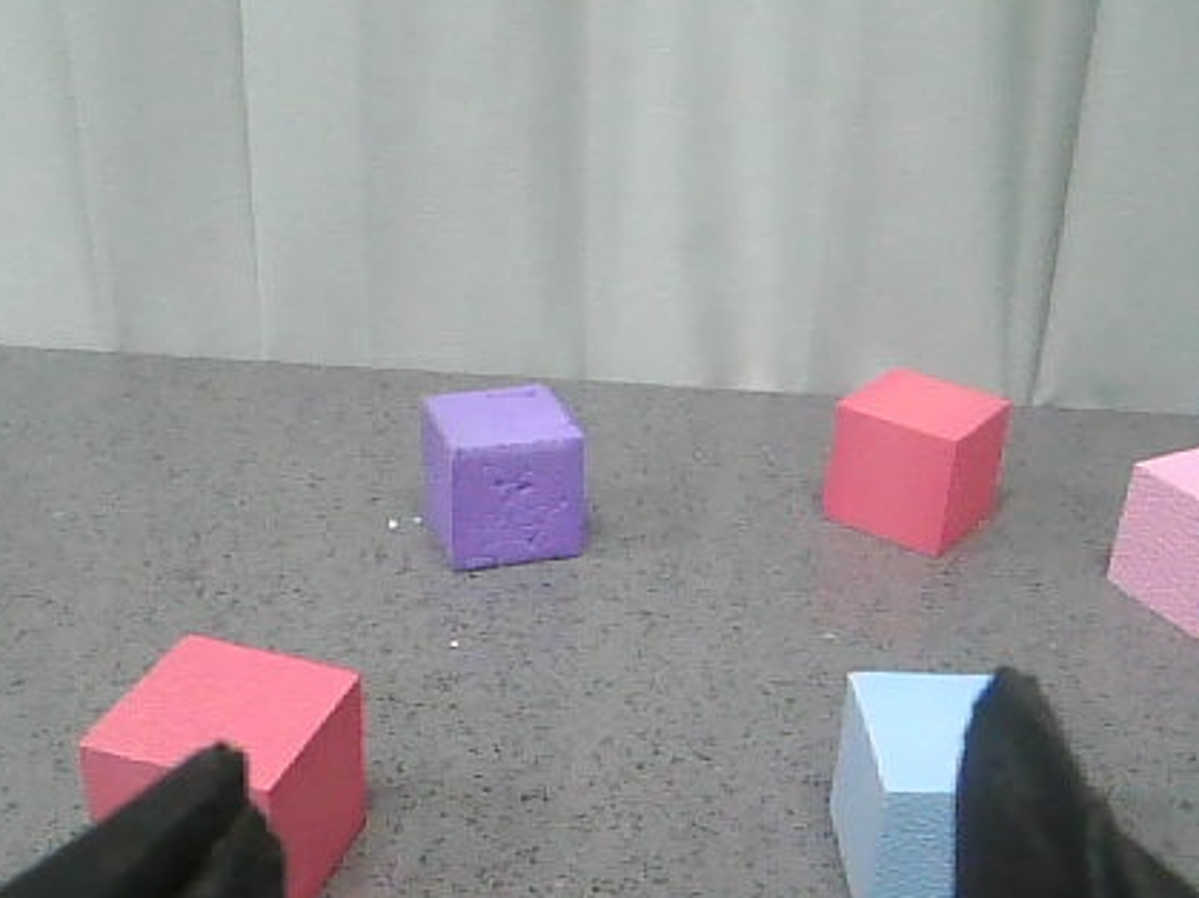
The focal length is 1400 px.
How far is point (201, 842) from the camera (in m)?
0.09
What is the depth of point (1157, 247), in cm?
76.0
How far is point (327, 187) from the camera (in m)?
0.76
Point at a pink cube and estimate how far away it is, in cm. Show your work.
Position in the image: (287, 710)
Endpoints: (126, 693), (361, 818)
Size in the image = √((361 − 126)² + (818 − 693)²) = 266 px
True size ≈ 8.4 cm
Depth = focal length × true size / size in the image = 1400 × 8.4 / 266 = 44.2 cm
